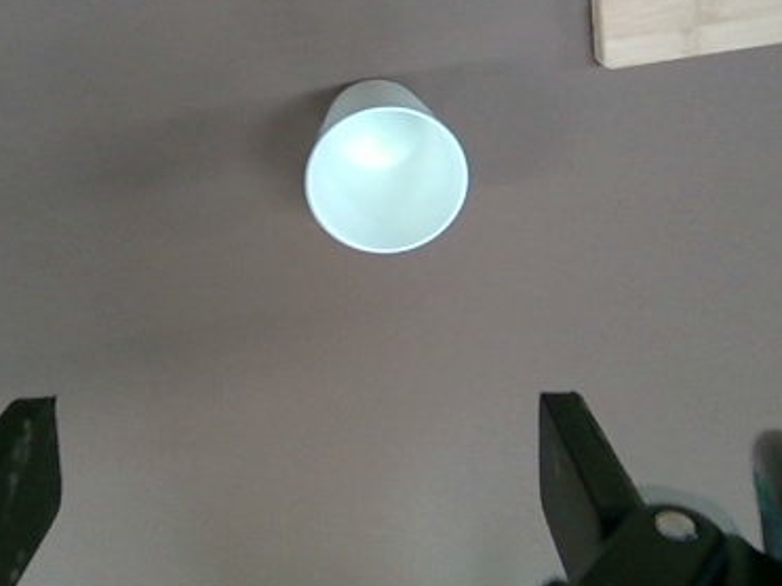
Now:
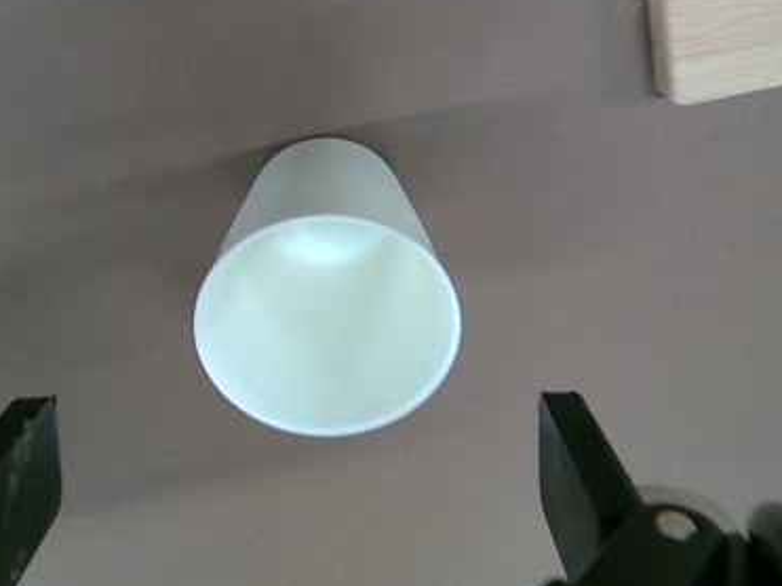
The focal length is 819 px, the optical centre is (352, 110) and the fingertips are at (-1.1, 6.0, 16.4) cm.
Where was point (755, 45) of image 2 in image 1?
[657, 31]
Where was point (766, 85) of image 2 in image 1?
[664, 58]
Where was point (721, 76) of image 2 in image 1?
[636, 51]
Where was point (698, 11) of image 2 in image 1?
[622, 7]
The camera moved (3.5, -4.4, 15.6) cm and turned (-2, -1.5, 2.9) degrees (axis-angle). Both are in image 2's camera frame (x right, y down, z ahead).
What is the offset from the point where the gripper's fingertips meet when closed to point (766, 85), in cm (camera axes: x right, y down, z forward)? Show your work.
Same point in image 1: (664, 58)
Lens distortion: small
With the camera's turn undone = (664, 58) rotated by (2, 1.5, -2.9) degrees = (686, 12)
Parallax in x = 686 − 766 = -80 px
Pixels from centre = 686 − 352 = 334 px
Depth = (focal length × move right − pixels from centre × move ahead) / parallax = (819 × 3.5 − 334 × 15.6) / (-80) = (2866.5 − 5210.4) / (-80) = -2343.9 / (-80) = 29.3 cm
Right of the camera = (x − centre x) × depth / focal length = (766 − 352) × 29.3 / 819 = 14.8 cm
Down from the camera = (y − centre y) × depth / focal length = (85 − 110) × 29.3 / 819 = -0.9 cm
From the fingertips = (right, down, depth) − fingertips = (14.8, -0.9, 29.3) − (-1.1, 6.0, 16.4) = (15.9, -6.9, 12.9) cm
Between the fingers? no
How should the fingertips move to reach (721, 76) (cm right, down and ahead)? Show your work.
Same point in image 1: (636, 51)
Lens distortion: small
With the camera's turn undone = (636, 51) rotated by (2, 1.5, -2.9) degrees = (657, 6)
Parallax in y = 6 − 76 = -70 px
Pixels from centre = 6 − 110 = -104 px
Depth = (focal length × move down − pixels from centre × move ahead) / parallax = (819 × (-4.4) − (-104) × 15.6) / (-70) = (-3603.6 − (-1622.4)) / (-70) = -1981.2 / (-70) = 28.3 cm
Right of the camera ≈ 12.9 cm
Down from the camera ≈ -1.2 cm
From the fingertips = (right, down, depth) − fingertips = (12.9, -1.2, 28.3) − (-1.1, 6.0, 16.4) = (14.0, -7.2, 11.9) cm
Between the fingers? no
